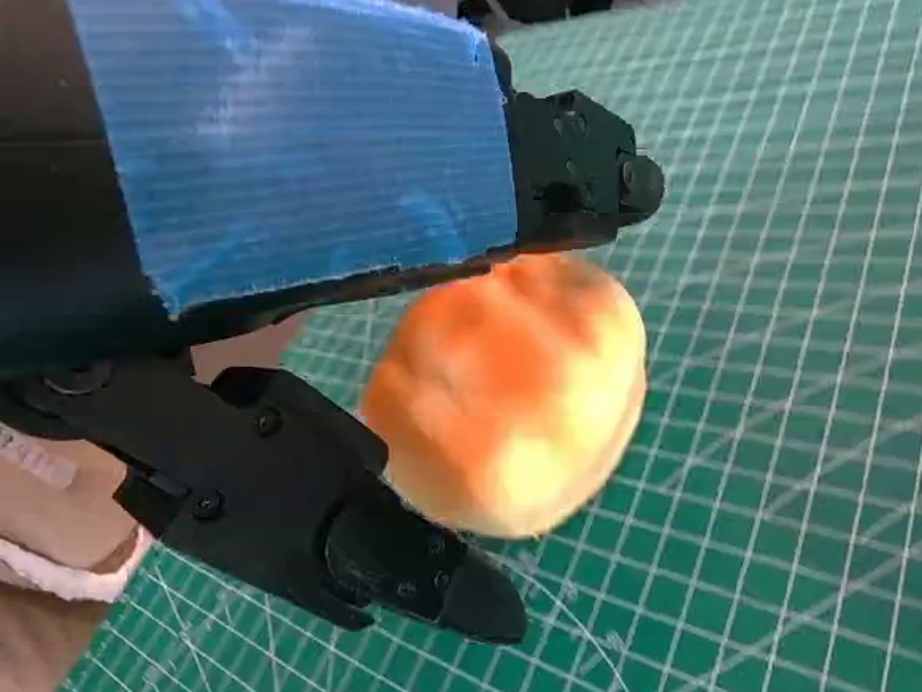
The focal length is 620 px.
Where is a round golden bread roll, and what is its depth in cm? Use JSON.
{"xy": [518, 389], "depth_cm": 13.8}
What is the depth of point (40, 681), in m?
0.568
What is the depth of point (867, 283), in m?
0.164
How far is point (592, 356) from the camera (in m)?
0.142
